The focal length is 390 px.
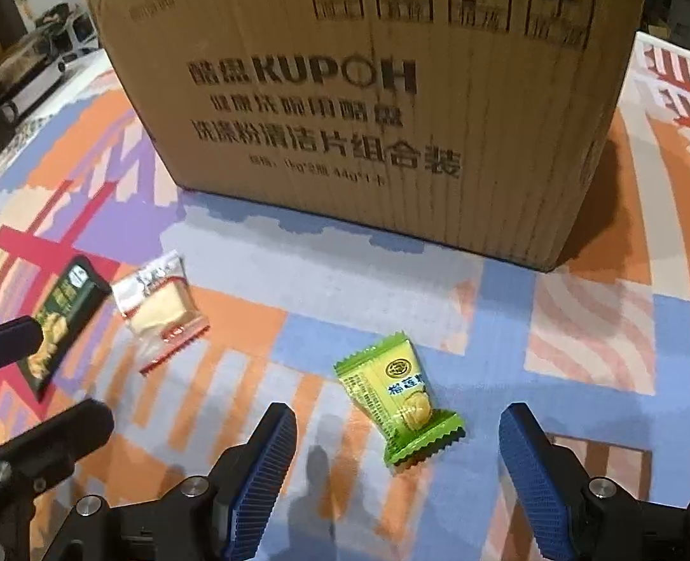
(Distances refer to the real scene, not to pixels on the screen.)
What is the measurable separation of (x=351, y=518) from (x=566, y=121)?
152 millimetres

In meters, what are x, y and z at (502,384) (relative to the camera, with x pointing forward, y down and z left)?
(0.141, 0.040, -0.061)

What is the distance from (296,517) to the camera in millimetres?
127

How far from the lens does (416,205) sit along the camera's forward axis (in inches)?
6.45

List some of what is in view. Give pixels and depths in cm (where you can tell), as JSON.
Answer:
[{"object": "light green candy packet", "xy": [402, 403], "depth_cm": 13.0}, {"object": "clear-and-red wrapped cake", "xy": [160, 314]}, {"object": "dark green biscuit pack", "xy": [65, 320], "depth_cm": 19.1}, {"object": "brown cardboard box", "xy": [379, 75], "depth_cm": 11.6}]

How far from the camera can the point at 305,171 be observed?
176 millimetres

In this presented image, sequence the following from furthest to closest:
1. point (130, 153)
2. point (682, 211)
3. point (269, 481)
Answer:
point (130, 153), point (682, 211), point (269, 481)

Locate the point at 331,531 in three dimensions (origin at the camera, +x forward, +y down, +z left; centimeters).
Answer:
(12.2, 9.0, 0.8)

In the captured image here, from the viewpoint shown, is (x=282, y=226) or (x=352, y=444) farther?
(x=282, y=226)

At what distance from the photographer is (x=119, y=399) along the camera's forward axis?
0.168 m

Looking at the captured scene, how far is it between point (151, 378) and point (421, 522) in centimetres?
13.8

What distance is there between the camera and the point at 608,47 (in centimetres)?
7.2

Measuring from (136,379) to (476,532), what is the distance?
167 millimetres

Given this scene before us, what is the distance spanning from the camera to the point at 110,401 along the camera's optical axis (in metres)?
0.168

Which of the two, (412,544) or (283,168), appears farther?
(283,168)

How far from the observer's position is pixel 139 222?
0.240 metres

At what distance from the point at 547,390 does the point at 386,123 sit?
0.390 feet

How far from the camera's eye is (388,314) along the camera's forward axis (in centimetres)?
16.8
